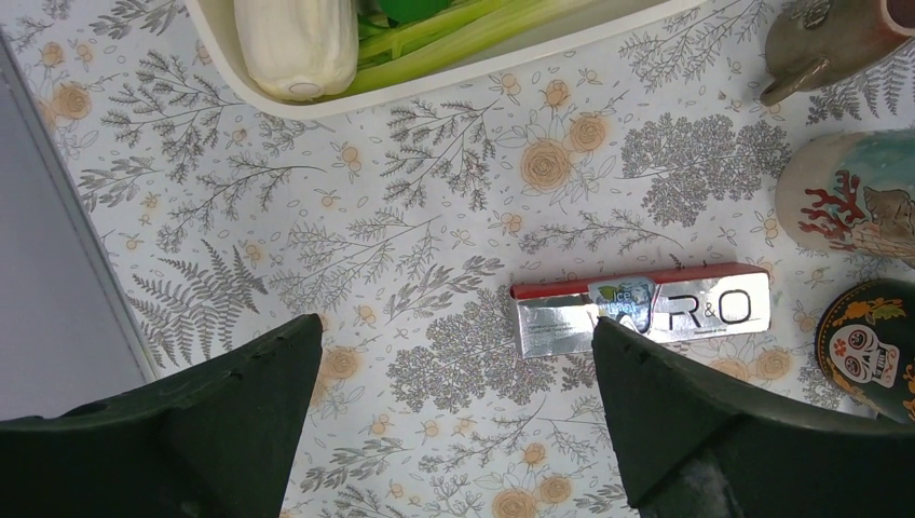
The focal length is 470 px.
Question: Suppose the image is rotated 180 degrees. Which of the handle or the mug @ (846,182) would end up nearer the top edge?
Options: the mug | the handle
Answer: the mug

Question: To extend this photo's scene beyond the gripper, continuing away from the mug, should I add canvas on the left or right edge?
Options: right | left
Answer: left

